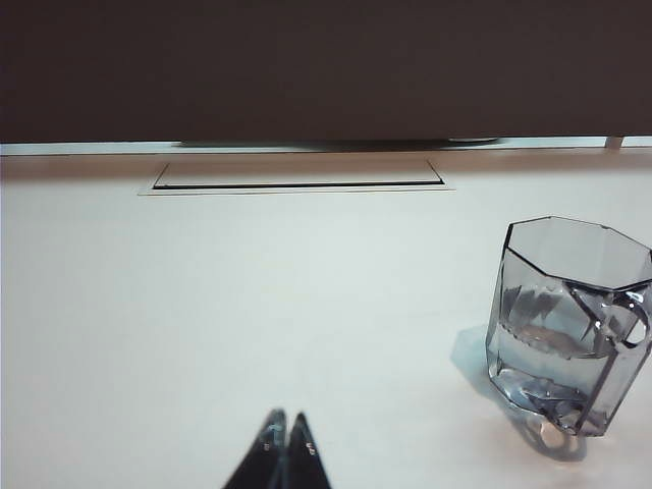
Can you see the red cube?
no

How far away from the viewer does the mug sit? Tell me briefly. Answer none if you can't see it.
Close to 23.3 cm.

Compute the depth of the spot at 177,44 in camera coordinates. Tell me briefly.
Approximately 60.9 cm.

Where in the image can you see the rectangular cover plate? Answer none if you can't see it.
301,173

